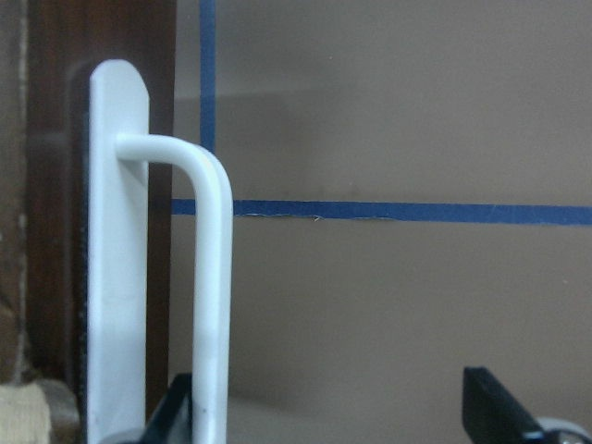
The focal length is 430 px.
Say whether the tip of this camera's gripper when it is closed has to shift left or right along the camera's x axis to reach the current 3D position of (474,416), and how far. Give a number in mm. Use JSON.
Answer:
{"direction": "right", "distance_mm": 44}

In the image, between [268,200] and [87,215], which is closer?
[87,215]

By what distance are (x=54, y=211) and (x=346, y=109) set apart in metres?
0.177

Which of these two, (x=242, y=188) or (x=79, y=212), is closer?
(x=79, y=212)

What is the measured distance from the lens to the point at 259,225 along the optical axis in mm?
261

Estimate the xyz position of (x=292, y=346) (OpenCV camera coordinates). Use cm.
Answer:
(-0.5, 7.7, 25.9)

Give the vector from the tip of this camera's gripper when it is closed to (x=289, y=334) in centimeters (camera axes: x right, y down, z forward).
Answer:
(-1.8, 1.0, 10.0)

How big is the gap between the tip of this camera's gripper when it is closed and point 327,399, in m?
0.107

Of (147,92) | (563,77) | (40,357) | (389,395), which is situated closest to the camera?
(40,357)

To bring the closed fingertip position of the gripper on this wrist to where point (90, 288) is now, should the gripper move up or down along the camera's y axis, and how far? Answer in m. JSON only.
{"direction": "up", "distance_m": 0.042}

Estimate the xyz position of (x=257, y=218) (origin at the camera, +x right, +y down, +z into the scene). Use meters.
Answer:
(-0.027, 0.000, 0.261)

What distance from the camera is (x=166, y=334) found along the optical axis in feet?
0.514

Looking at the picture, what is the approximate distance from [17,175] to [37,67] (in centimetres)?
2.4

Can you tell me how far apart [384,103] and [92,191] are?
0.567 feet

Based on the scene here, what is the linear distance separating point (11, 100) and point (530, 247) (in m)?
0.229

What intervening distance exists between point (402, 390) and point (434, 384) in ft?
0.059

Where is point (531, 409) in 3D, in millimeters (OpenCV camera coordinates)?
(123, 102, 227)

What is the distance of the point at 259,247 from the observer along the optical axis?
26.2cm

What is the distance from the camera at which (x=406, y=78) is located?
0.236 m

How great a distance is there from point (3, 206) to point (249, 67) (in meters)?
0.190

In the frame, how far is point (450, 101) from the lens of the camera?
23.1 centimetres

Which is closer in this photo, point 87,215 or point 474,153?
point 87,215

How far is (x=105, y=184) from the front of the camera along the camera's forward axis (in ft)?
0.377

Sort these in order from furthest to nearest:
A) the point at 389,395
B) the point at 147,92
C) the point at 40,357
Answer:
the point at 389,395 → the point at 147,92 → the point at 40,357

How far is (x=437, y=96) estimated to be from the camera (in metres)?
0.232

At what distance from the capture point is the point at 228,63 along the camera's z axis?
262 mm

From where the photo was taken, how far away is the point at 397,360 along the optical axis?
24.4 centimetres
